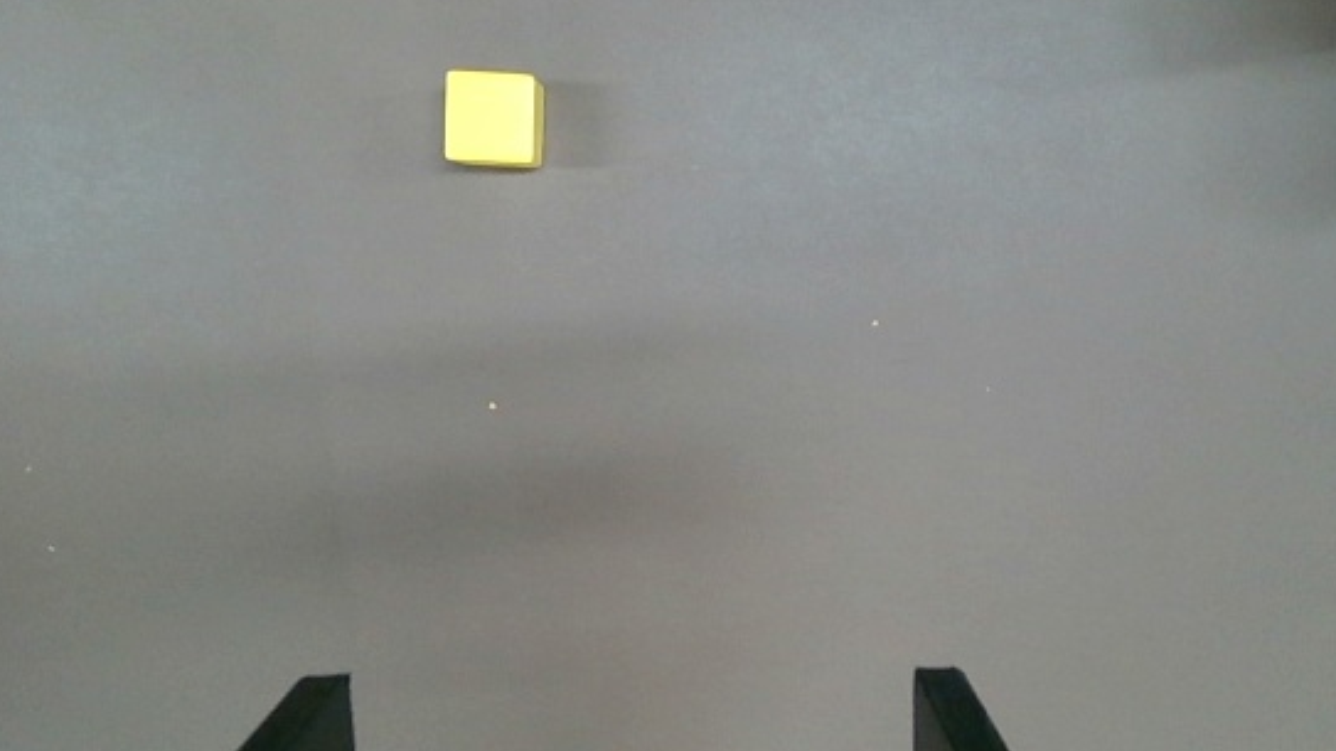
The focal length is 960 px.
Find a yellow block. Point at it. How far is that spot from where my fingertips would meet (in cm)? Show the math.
Where the fingertips would meet: pixel (634, 688), depth ≈ 16.4 cm
Yellow block: pixel (495, 121), depth ≈ 53.2 cm
Forward = object depth - fingertip depth = 53.2 - 16.4 = 36.8 cm
Right of the fingertips ≈ -10.2 cm
Down from the fingertips ≈ -18.2 cm
Straight-line distance = √(forward² + right² + down²) = √(36.8² + (-10.2)² + (-18.2)²) = 42.3 cm
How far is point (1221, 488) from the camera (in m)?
0.60
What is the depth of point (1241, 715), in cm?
62.1
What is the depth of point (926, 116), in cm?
57.4
